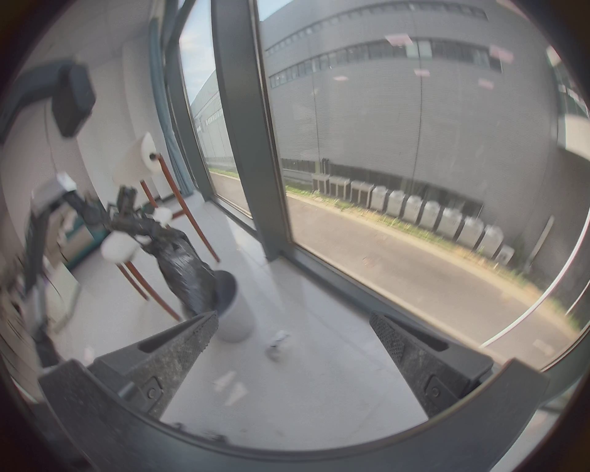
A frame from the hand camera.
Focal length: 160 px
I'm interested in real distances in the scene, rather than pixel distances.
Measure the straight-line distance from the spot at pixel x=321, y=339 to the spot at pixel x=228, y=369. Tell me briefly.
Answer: Around 379 mm.
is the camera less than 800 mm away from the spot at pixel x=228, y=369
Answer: yes
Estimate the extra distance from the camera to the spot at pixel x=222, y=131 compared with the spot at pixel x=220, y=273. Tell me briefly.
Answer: The gap is 452 mm.
